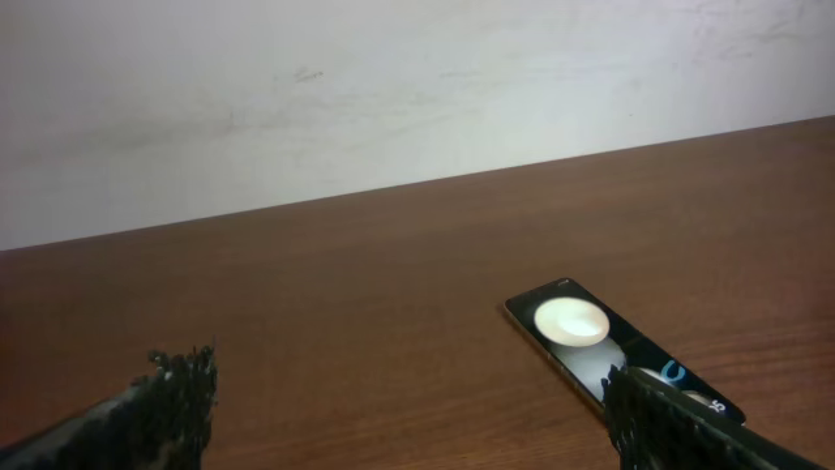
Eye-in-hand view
The along-axis distance from the fingertips to the phone near x=590, y=340 works out to 179 millimetres.
Seen from the wrist camera, the phone near x=590, y=340 is offset from the fingertips by 129 millimetres right.
